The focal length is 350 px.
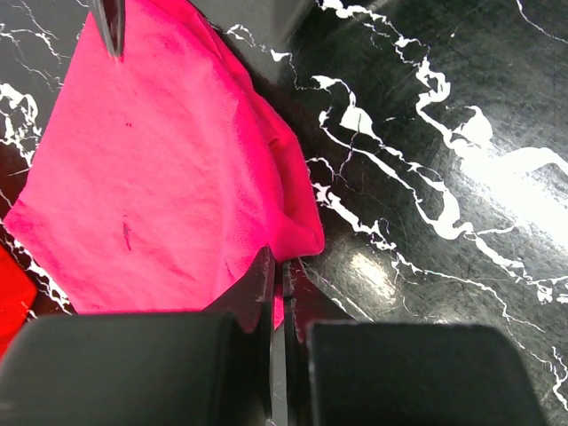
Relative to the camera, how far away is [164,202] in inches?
9.07

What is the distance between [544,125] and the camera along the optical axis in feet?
0.541

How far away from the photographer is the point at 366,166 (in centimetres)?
19.9

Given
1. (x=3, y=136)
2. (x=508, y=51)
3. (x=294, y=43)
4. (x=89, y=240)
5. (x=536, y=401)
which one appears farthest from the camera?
(x=3, y=136)

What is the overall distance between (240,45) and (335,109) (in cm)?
7.4

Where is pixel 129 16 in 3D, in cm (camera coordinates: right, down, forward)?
(-9.7, -12.4, 21.2)

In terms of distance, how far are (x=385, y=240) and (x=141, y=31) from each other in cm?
19.6

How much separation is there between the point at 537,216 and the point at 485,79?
0.242ft

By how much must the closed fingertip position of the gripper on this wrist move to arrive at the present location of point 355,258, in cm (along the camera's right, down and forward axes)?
(4.5, 0.7, 6.2)

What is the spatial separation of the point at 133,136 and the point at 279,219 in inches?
5.89

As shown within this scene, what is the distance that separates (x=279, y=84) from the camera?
211 mm

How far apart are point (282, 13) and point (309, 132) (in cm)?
6.5

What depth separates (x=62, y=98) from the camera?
0.245 metres

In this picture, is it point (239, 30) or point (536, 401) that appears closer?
point (536, 401)

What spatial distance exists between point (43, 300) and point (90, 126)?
20.1 cm

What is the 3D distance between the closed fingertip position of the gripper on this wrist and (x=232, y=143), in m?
0.072

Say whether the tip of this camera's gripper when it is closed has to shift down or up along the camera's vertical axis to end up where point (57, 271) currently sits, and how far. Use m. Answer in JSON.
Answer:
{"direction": "down", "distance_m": 0.023}

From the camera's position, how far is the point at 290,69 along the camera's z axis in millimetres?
206

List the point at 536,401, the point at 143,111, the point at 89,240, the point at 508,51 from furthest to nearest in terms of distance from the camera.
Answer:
the point at 89,240 > the point at 143,111 > the point at 508,51 > the point at 536,401

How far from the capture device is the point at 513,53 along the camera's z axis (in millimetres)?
165

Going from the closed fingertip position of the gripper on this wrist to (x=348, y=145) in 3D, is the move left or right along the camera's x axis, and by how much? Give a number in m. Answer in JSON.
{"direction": "right", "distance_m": 0.039}

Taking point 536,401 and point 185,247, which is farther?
point 185,247

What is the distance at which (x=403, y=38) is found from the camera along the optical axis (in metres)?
0.181

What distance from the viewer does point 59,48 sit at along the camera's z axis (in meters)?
0.273

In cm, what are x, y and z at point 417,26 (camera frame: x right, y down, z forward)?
(6.9, -9.9, 17.8)

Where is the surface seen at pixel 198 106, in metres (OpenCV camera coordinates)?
(-0.052, -0.066, 0.206)

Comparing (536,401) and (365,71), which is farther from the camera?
(365,71)
